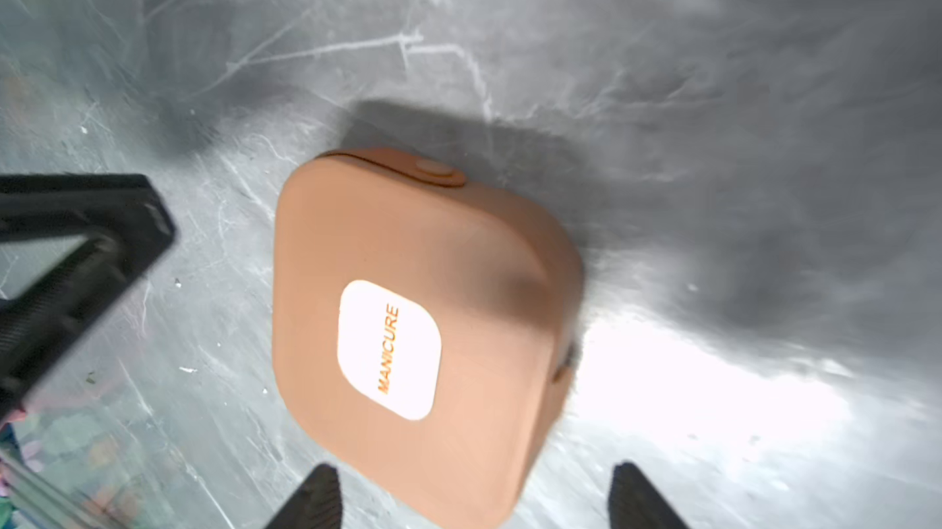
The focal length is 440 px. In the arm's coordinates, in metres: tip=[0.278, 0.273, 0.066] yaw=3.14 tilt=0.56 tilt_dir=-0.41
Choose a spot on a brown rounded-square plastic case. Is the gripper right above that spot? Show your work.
Brown rounded-square plastic case: at (399, 241)
Spot straight below the gripper: (511, 412)
Gap right in the picture: about -0.036 m
Gap up in the picture: about 0.040 m
Picture right, in the arm's axes = (cos(yaw), sin(yaw)) = (cos(3.14), sin(3.14)) = (-1.000, 0.002)
Picture up, in the arm's axes = (-sin(yaw), cos(yaw)) = (-0.002, -1.000)
Move = gap right * picture right + gap up * picture up = -0.036 * (-1.000, 0.002) + 0.040 * (-0.002, -1.000) = (0.036, -0.040) m
New position = tip + move = (0.278, 0.273) + (0.036, -0.040) = (0.314, 0.233) m
Distance to move = sqrt(0.036^2 + (-0.040)^2) = 0.054 m
Lined up (within 0.02 m)? 0.054 >= 0.02, so no
